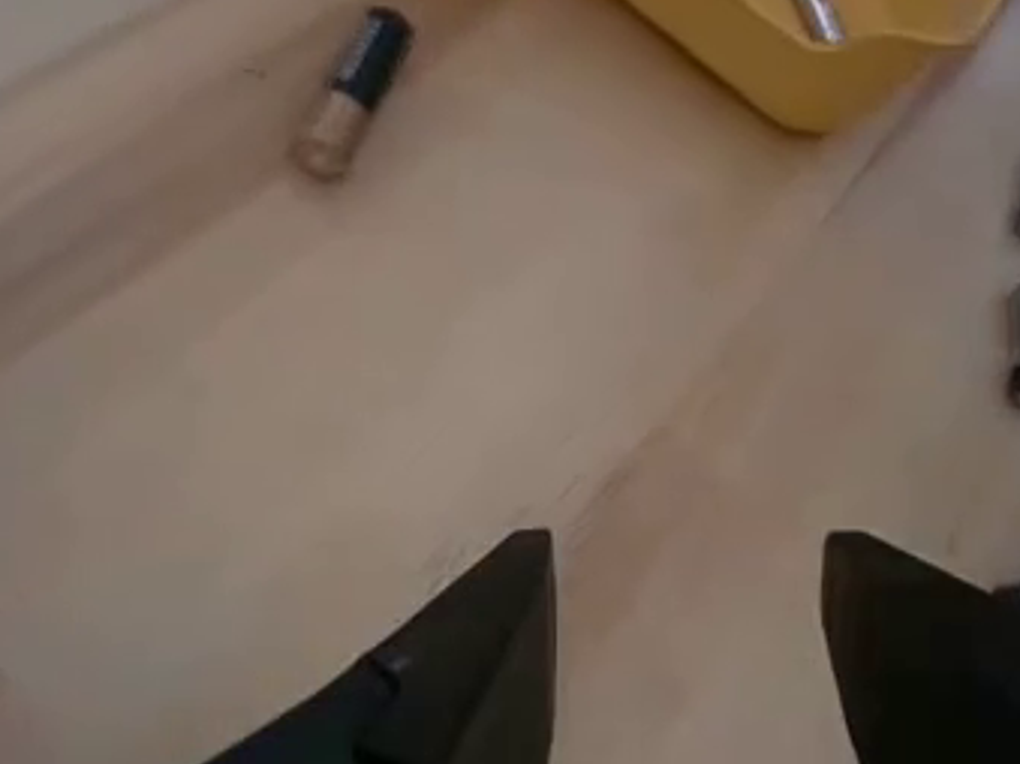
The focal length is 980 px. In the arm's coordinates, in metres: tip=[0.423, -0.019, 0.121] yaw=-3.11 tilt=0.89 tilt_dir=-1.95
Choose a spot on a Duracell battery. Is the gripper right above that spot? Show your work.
Duracell battery: at (329, 139)
Where the gripper would land: (407, 710)
Error right in the image ≈ -0.033 m
Error up in the image ≈ 0.131 m
Image right, in the arm's axes = (cos(yaw), sin(yaw)) = (cos(-3.11), sin(-3.11)) = (-1.000, -0.032)
Image up, in the arm's axes = (-sin(yaw), cos(yaw)) = (0.032, -1.000)
Move = error right · image right + error up · image up = -0.033 · (-1.000, -0.032) + 0.131 · (0.032, -1.000) = (0.037, -0.130) m
Goal = tip + move = (0.423, -0.019) + (0.037, -0.130) = (0.460, -0.149) m
Distance to move = √(0.037² + (-0.130)²) = 0.135 m
Lined up (within 0.02 m)? 0.135 ≥ 0.02, so no
